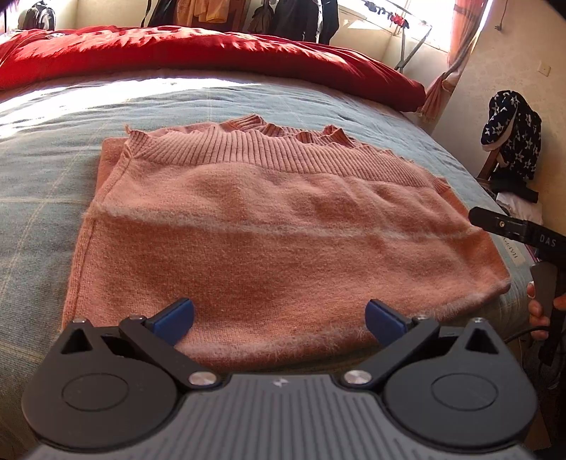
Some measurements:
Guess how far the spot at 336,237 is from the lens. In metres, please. The camera is 0.218 metres from the spot at 336,237.
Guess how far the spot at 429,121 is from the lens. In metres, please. The camera is 1.702 metres from the spot at 429,121.
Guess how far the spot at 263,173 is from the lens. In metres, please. The camera is 0.248 metres from the spot at 263,173.
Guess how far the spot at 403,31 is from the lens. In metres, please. The camera is 1.652 metres from the spot at 403,31.
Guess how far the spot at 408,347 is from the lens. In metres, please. The camera is 0.073 metres from the spot at 408,347.
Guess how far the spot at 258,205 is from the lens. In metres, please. The camera is 0.211 metres from the spot at 258,205.
